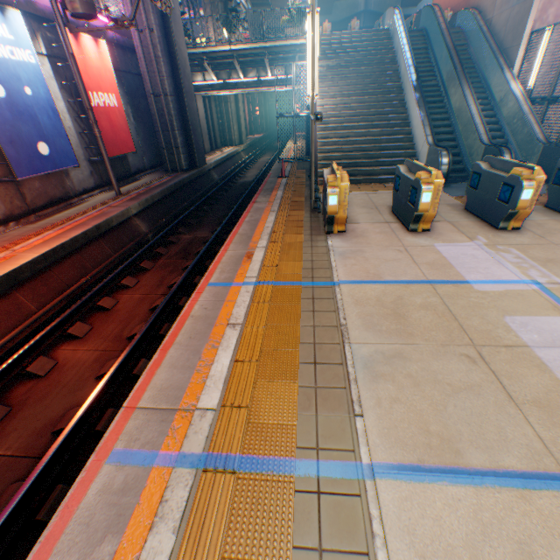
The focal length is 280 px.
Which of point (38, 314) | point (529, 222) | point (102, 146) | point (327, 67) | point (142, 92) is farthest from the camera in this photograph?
point (142, 92)

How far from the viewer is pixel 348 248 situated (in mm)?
6098

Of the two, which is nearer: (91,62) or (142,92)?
(91,62)

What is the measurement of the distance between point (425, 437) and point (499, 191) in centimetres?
645

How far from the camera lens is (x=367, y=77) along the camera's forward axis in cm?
1362

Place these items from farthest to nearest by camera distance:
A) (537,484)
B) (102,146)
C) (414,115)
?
(414,115)
(102,146)
(537,484)

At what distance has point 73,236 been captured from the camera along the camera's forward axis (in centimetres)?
784

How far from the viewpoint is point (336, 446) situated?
2559 mm

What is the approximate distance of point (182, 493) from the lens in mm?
2307

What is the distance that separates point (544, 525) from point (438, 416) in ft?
2.99

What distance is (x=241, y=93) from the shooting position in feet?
72.7

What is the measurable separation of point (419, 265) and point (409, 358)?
99.4 inches

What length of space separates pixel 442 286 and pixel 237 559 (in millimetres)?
4432

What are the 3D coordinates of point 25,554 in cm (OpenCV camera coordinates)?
(-270, 292, 298)

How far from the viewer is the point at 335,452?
2.51 metres

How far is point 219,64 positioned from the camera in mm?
17234

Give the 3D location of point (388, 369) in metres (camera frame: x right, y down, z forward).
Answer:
(1.26, 1.04, 3.24)

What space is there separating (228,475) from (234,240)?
5349 mm

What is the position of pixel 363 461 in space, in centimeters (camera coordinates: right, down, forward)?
(73, 158, 244)

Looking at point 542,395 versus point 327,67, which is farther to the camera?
point 327,67

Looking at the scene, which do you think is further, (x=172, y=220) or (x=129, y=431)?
(x=172, y=220)

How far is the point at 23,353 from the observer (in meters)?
5.16

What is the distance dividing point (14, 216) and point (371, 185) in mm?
12249
